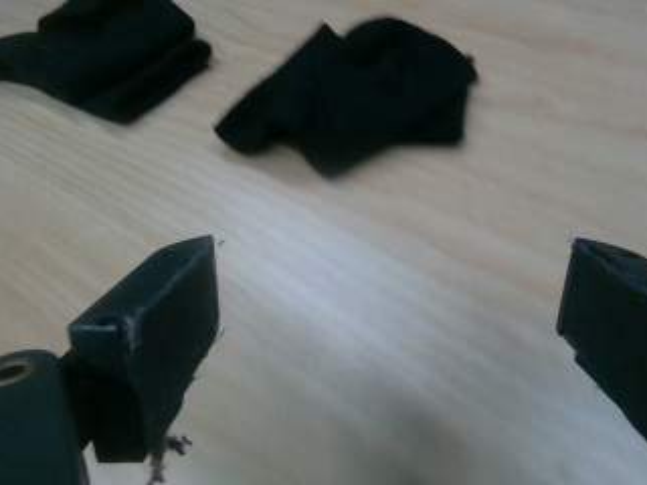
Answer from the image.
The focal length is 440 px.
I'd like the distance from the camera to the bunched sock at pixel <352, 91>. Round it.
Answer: 8 inches
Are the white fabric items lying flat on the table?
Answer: No, the fabric items are black and bunched up.
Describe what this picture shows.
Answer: Two crumpled black pieces of fabric, possibly socks, lie on a light wood-grain surface beyond the open dark jaws of a gripper.
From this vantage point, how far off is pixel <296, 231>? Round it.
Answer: 7 inches
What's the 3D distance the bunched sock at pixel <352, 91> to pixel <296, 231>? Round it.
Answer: 3 inches
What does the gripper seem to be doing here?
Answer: Probably getting ready to pick up or sort dark fabric items.
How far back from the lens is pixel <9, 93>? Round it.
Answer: 10 inches
